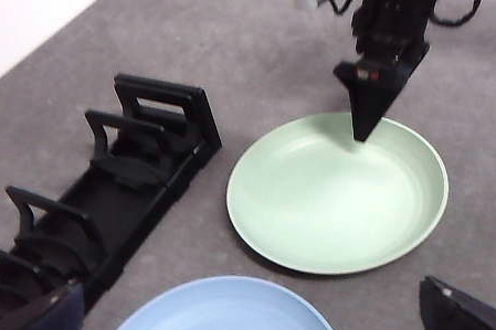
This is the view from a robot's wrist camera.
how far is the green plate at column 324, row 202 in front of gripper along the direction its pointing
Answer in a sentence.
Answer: The axial distance from the jaws to the green plate at column 324, row 202 is 12.9 inches.
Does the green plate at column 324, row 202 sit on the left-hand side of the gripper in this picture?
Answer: Nope.
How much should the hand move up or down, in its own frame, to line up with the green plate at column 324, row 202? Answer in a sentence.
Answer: The gripper's vertical error to the green plate at column 324, row 202, expressed in its own frame, is 4.0 inches down.
